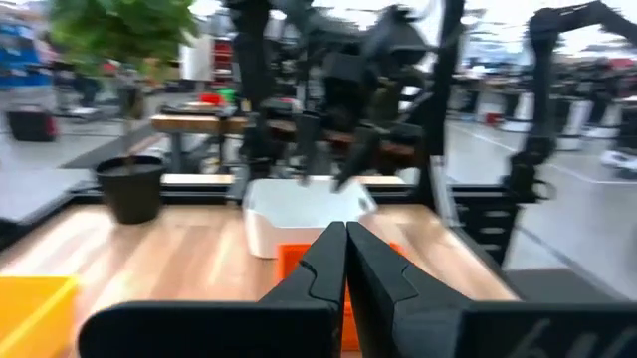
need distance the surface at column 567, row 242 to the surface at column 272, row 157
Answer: 264.8 centimeters.
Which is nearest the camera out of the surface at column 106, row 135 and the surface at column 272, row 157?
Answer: The surface at column 272, row 157.
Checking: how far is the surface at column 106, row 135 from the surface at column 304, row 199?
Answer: 461.8 centimeters.
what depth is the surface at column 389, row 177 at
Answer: 83.9 centimeters.
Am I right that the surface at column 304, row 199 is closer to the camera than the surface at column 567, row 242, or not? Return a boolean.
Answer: True
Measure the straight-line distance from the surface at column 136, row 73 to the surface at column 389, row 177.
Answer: 59.8 centimeters.
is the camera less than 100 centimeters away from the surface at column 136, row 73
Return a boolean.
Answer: True
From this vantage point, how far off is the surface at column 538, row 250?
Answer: 224.9 centimeters.
